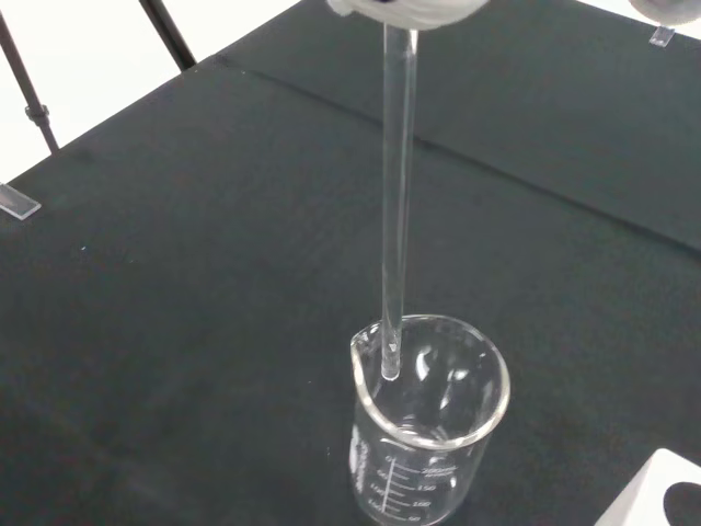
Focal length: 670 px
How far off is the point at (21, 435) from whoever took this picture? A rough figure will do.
about 0.38 m
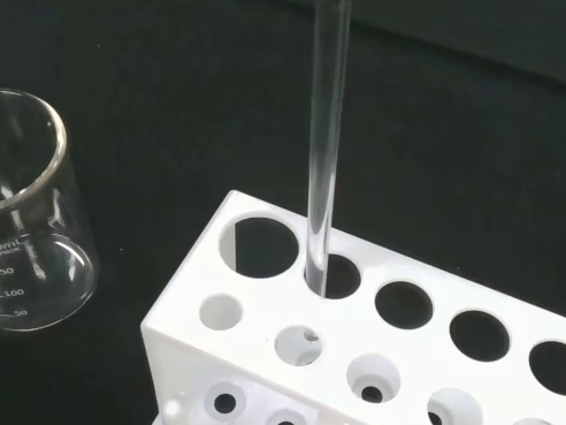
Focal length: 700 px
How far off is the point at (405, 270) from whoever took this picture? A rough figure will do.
about 0.27 m
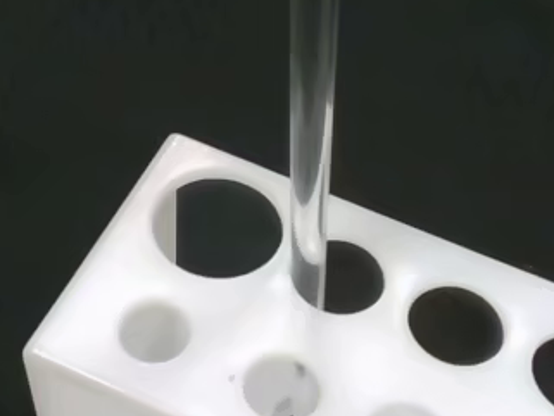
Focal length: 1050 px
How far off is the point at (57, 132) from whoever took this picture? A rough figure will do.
about 0.38 m
